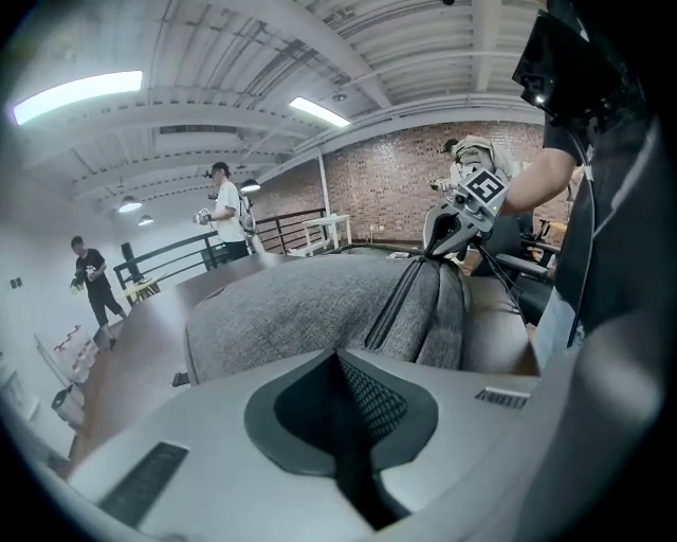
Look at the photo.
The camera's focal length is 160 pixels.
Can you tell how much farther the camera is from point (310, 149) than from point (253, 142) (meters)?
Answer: Approx. 0.78 m.
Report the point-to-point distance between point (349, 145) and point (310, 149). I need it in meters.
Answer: Approx. 1.09 m.
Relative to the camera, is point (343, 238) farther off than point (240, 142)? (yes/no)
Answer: Yes.
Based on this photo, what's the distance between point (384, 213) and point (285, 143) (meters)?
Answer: Approx. 3.03 m.
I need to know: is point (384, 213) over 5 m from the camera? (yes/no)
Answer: No.
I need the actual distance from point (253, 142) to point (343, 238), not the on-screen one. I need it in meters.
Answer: Approx. 3.13 m.
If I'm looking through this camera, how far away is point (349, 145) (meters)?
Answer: Approx. 3.17 m.
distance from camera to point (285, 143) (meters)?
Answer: Approx. 3.31 m.
